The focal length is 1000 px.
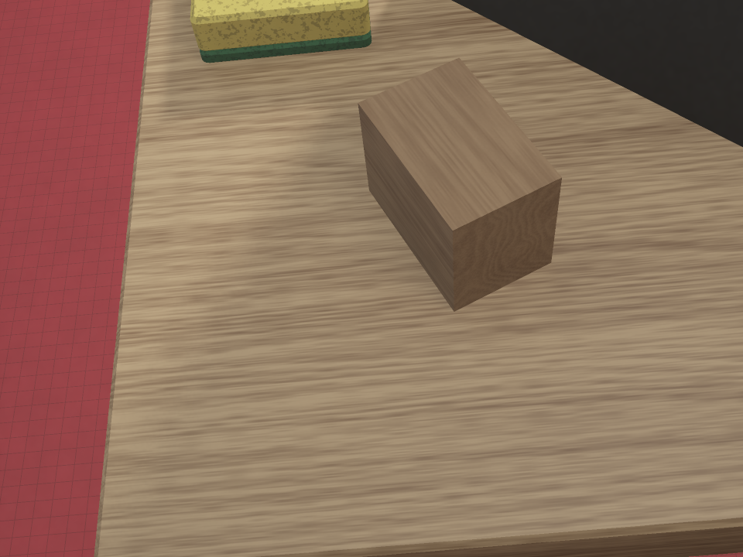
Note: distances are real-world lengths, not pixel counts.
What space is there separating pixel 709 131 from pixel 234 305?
19.2cm

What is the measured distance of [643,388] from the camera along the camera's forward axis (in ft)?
1.065

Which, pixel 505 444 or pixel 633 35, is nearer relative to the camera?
pixel 505 444

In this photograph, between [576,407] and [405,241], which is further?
[405,241]

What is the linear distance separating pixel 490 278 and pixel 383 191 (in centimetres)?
5.2

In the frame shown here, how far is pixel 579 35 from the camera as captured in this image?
395mm

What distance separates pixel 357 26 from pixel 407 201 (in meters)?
0.108

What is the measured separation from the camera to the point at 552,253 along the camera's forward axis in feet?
1.147

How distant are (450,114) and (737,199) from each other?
0.376 feet

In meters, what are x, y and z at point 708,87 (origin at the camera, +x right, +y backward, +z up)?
(0.124, -0.367, 0.071)

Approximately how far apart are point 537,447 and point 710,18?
16.0 cm

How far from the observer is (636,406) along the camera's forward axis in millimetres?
321

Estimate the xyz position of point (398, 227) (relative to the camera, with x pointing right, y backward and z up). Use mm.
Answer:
(10, -364, 19)

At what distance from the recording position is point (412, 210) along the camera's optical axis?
337mm

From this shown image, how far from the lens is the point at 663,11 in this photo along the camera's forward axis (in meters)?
0.357

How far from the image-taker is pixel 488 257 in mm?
330

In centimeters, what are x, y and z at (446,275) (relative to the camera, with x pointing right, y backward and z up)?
(2.5, -33.5, 0.1)

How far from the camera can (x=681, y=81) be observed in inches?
14.75

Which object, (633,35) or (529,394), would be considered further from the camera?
(633,35)

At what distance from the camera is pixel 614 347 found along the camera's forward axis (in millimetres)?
334

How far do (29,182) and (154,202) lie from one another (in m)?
1.027
